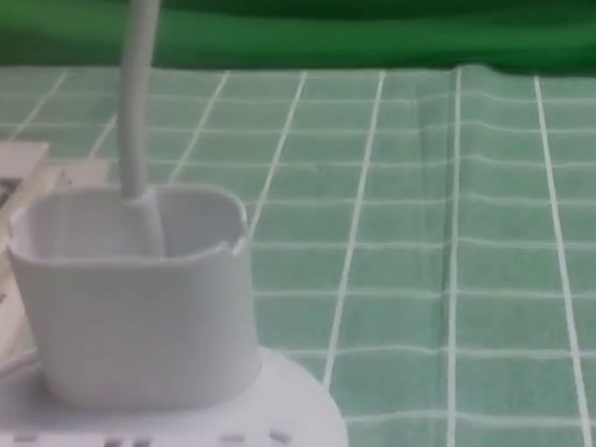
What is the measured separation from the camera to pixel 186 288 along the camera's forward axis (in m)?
0.321

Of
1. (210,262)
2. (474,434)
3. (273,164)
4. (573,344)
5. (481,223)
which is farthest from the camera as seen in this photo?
(273,164)

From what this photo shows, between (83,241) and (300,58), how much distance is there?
33.6 centimetres

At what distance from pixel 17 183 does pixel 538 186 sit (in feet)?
0.790

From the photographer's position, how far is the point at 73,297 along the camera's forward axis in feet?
1.067

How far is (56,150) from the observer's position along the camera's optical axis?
0.587m

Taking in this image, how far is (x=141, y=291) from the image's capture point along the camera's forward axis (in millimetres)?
322

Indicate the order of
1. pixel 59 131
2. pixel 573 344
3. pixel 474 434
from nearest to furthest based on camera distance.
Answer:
pixel 474 434 < pixel 573 344 < pixel 59 131

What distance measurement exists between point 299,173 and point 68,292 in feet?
0.754

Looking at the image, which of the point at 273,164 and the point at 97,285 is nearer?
the point at 97,285

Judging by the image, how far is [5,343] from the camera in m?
0.428

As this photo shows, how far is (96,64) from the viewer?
0.680 meters

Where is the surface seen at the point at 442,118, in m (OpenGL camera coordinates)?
(0.081, 0.059, -0.584)

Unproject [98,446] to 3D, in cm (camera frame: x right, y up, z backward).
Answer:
(-6.0, -6.9, -33.3)

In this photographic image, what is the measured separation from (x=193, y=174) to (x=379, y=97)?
0.127m

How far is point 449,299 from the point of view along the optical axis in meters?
0.435

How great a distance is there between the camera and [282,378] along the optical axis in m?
0.356

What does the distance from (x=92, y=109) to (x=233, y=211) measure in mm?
313

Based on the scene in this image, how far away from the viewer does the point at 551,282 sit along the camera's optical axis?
0.438 metres

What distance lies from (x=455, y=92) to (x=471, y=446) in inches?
11.69

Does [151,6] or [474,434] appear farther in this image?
[474,434]

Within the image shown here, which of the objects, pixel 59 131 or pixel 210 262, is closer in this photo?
pixel 210 262

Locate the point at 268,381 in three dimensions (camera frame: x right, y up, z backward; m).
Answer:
(-0.010, -0.053, -0.353)
